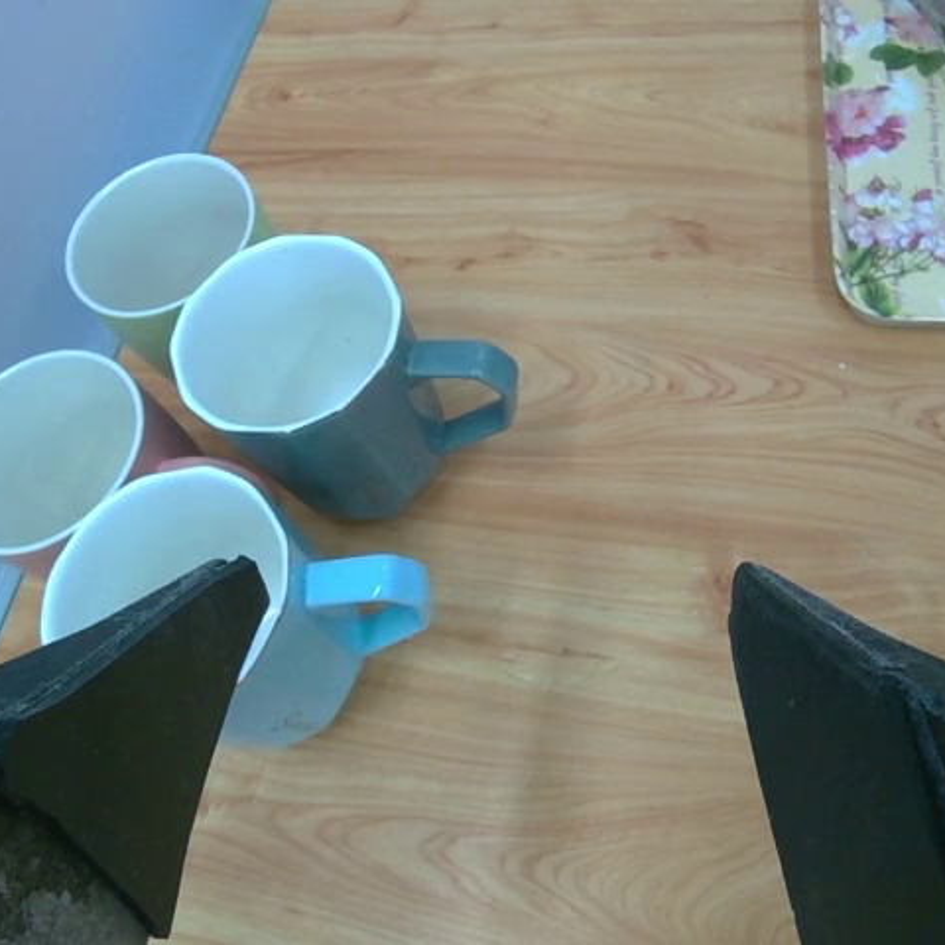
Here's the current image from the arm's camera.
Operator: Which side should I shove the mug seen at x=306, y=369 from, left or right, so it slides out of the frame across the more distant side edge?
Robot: Left
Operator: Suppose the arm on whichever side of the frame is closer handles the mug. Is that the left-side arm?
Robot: Yes
